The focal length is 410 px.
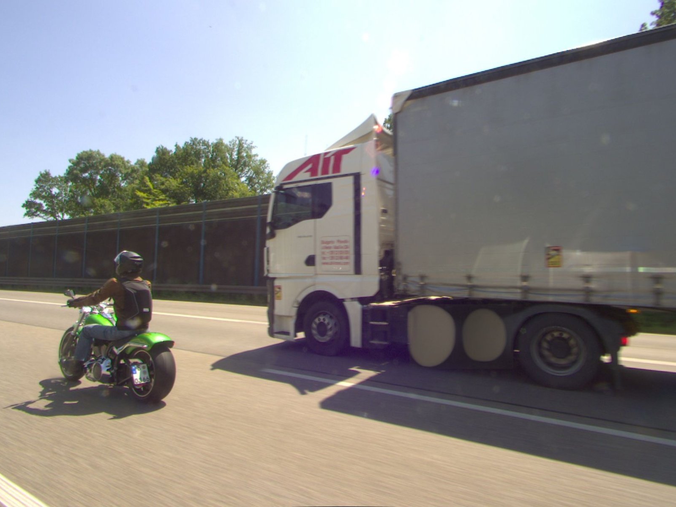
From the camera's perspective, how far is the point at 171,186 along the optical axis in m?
54.0

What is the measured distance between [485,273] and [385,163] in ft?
7.31

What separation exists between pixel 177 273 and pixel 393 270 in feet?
63.5

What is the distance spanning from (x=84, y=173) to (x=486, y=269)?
72.4 m

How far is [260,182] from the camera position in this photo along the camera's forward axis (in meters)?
68.5

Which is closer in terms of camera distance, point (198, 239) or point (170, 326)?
point (170, 326)

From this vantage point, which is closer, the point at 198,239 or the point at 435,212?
the point at 435,212

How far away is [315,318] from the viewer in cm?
796

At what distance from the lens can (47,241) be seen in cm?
3156

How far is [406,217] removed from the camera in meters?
7.37

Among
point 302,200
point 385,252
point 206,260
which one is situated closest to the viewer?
point 385,252

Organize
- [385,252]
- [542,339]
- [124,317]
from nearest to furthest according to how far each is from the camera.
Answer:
[124,317]
[542,339]
[385,252]

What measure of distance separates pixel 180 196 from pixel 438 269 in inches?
2312

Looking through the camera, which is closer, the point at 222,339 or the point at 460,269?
the point at 460,269

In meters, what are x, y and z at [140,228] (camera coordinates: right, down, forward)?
(-11.89, -1.44, 25.17)

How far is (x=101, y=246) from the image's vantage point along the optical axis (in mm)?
27483

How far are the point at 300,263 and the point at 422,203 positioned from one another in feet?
8.16

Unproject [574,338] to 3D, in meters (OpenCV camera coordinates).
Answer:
(3.02, 1.05, 5.25)

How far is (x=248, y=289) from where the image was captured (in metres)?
18.1

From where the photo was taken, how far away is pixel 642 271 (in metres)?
4.57

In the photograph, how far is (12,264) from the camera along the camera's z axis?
114 ft

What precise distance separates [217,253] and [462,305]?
1646 cm

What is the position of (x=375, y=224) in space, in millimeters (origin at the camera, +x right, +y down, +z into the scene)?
(599, -447, 6605)
